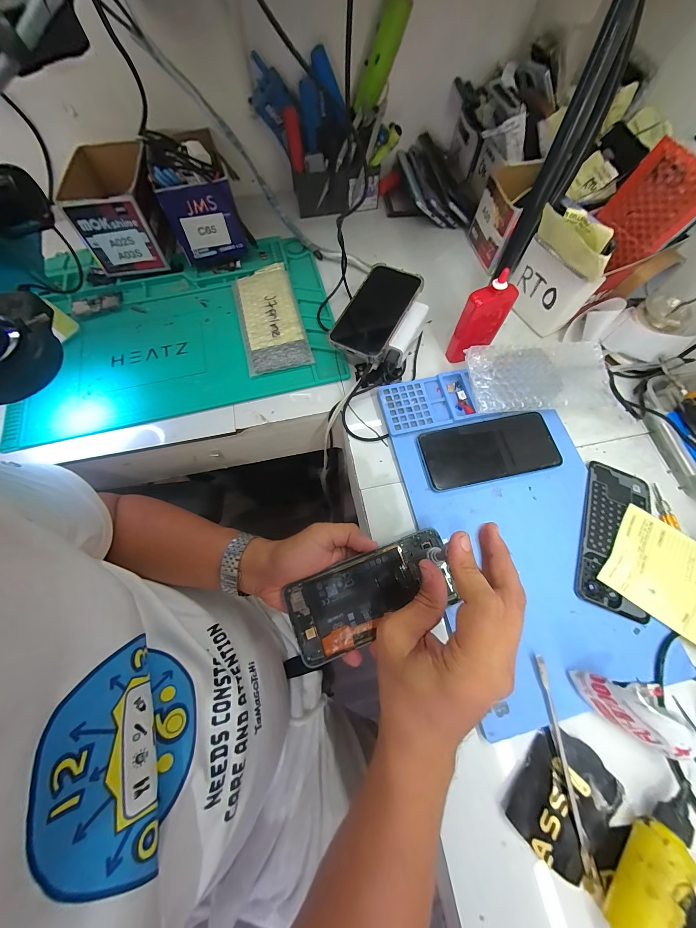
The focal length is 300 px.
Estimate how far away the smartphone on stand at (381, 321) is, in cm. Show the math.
Edges: (406, 272), (353, 365)
Actual size across the view: about 14.7 cm
Apparent size = sqrt((406 - 353)^2 + (365 - 272)^2) = 107 px
Distance = focal length * actual size / apparent size = 300 * 14.7 / 107 = 41.2 cm
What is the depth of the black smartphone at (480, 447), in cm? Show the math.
Edges: (424, 464), (552, 438)
Actual size across the view: about 16.0 cm
Apparent size = sqrt((552 - 424)^2 + (464 - 438)^2) = 131 px
Distance = focal length * actual size / apparent size = 300 * 16.0 / 131 = 36.6 cm
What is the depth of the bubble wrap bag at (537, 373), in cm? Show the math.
Edges: (468, 380), (607, 375)
Actual size across the view: about 17.3 cm
Apparent size = sqrt((607 - 468)^2 + (380 - 375)^2) = 139 px
Distance = focal length * actual size / apparent size = 300 * 17.3 / 139 = 37.3 cm
